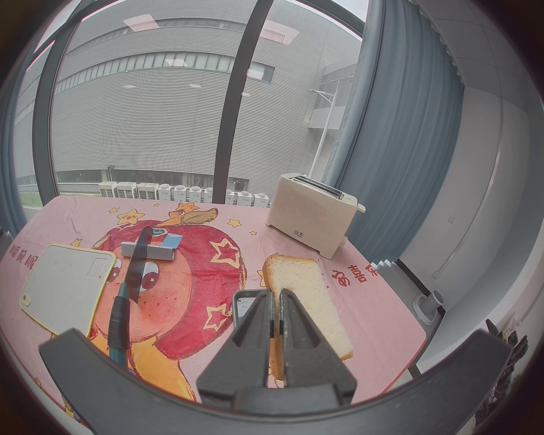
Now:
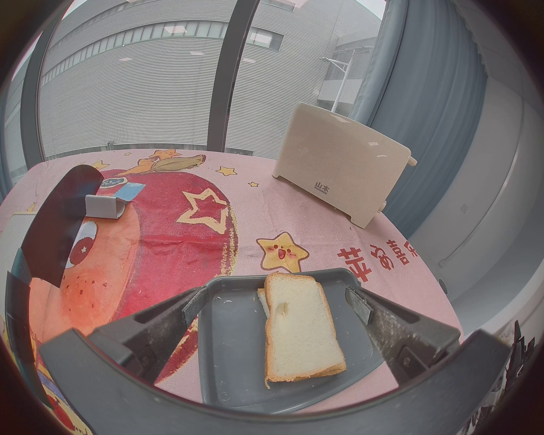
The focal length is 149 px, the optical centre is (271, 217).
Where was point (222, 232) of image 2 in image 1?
[237, 267]
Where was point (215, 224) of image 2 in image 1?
[233, 263]
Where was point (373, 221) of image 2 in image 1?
[338, 252]
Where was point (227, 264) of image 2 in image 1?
[242, 284]
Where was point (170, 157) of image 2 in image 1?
[192, 211]
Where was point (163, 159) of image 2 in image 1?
[188, 213]
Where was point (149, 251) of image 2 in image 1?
[198, 279]
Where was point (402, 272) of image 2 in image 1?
[357, 288]
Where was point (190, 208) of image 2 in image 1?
[217, 253]
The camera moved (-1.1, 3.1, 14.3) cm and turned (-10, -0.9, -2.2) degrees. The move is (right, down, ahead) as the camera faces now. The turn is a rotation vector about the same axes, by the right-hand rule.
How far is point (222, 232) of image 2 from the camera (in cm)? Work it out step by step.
Same point in image 1: (237, 267)
Lens distortion: small
Without the rotation = (237, 267) rotated by (10, 0.9, 2.2) degrees = (239, 238)
Parallax in x = 239 - 222 = 17 px
Pixels from centre = 239 - 271 = -32 px
Depth = (focal length * move right - pixels from centre * move ahead) / parallax = (149 * (-1.1) - (-32) * 14.3) / 17 = (-163.9 - (-457.6)) / 17 = 293.7 / 17 = 17.3 cm
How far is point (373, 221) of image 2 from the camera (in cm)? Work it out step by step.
Same point in image 1: (338, 252)
Lens distortion: too large to triangulate
Estimated depth ≈ 29.4 cm
